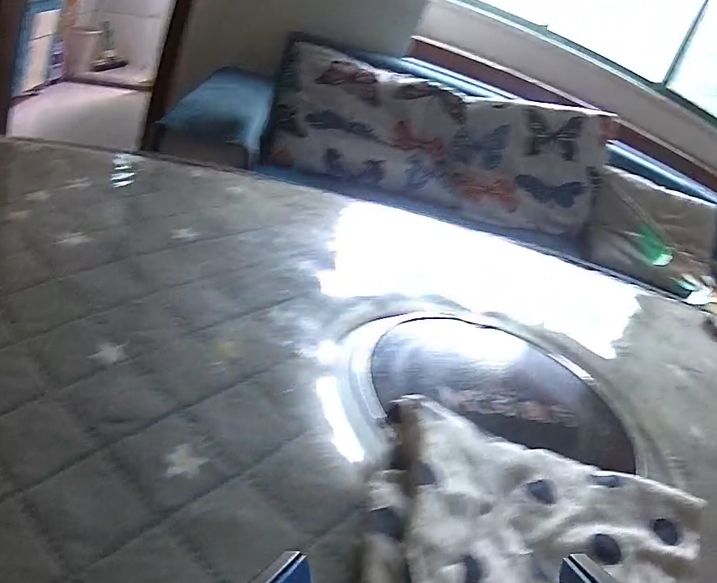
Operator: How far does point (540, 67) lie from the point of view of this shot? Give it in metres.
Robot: around 2.596m
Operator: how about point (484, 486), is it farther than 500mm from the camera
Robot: nope
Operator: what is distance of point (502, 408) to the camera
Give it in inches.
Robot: around 16.4in
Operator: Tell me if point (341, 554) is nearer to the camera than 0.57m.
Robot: yep
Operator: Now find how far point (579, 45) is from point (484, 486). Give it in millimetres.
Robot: around 2907mm
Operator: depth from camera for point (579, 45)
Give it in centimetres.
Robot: around 266.2cm
